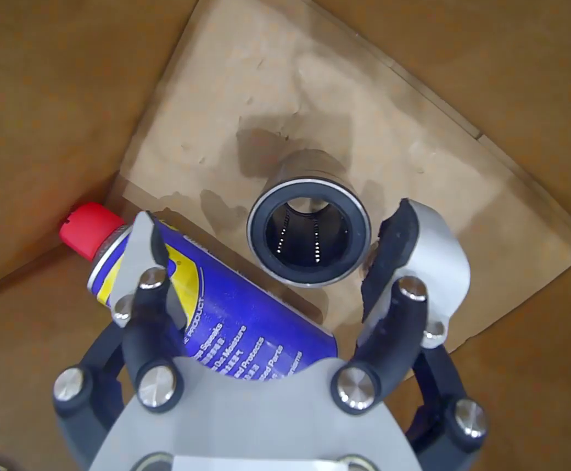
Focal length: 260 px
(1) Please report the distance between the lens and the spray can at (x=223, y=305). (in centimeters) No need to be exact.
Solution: 16cm
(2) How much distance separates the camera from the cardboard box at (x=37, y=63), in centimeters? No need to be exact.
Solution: 8cm
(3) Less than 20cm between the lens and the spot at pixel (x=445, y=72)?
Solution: yes
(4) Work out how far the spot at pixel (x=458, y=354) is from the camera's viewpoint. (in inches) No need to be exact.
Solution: 8in
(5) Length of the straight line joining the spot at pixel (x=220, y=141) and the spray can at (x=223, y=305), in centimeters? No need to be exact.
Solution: 10cm
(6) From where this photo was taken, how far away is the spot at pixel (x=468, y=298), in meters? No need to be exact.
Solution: 0.20m
